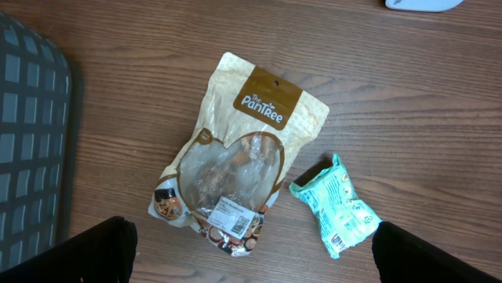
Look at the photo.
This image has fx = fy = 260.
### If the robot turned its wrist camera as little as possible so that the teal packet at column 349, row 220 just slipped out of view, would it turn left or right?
left

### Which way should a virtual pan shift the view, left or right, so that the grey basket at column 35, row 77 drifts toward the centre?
left

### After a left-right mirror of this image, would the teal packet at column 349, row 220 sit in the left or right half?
left

